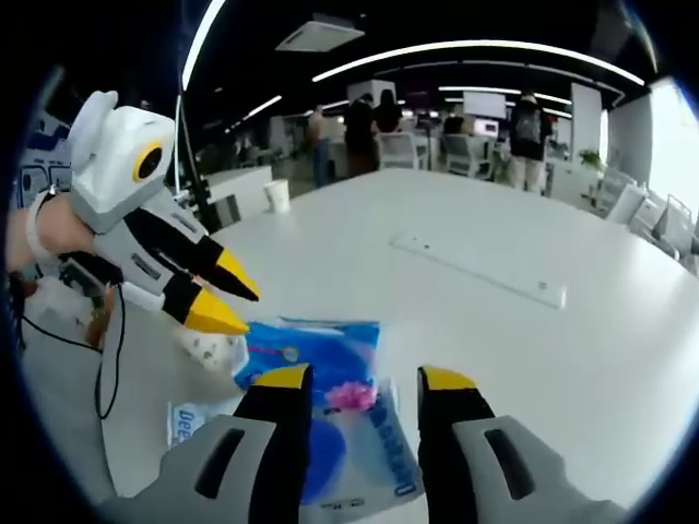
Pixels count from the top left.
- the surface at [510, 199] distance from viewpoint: 566 mm
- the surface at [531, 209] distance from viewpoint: 497 mm
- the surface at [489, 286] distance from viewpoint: 272 mm
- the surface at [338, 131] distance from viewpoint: 3443 mm
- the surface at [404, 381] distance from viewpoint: 184 mm
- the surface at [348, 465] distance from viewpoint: 118 mm
